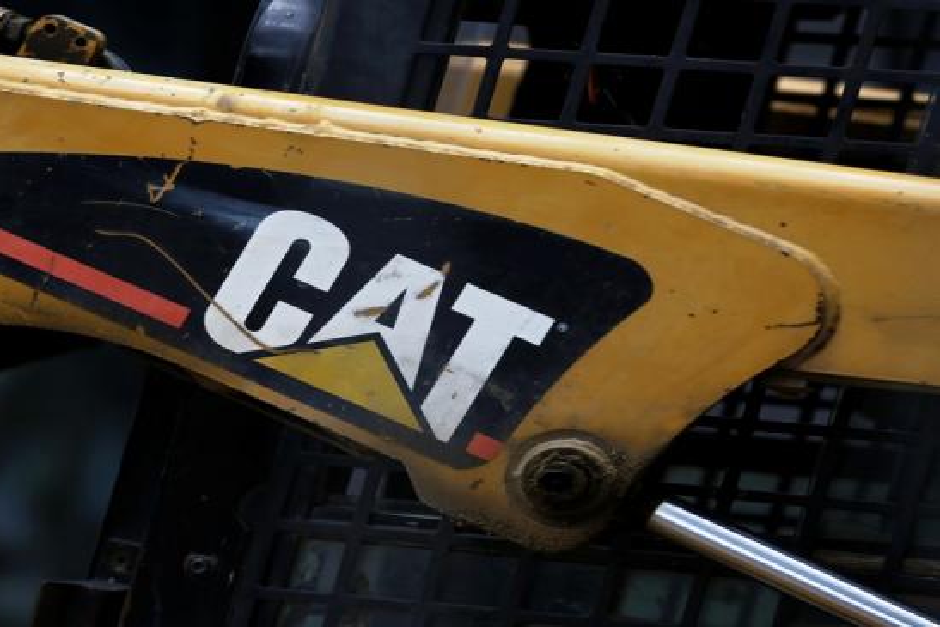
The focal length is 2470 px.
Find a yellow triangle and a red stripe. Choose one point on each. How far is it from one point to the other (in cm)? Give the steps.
Yellow triangle: at (349, 378), depth: about 193.0 cm
Red stripe: at (0, 241), depth: about 199.5 cm
Difference across the image: about 30.2 cm
Depth difference = 199.5 - 193.0 = 6.5 cm
Distance = sqrt(difference across the image^2 + depth difference^2) = sqrt(30.2^2 + 6.5^2) = 30.9 cm
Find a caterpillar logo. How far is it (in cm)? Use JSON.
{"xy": [277, 277], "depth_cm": 192.9}
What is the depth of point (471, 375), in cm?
189.9
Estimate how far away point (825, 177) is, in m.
1.858
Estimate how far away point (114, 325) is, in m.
1.984
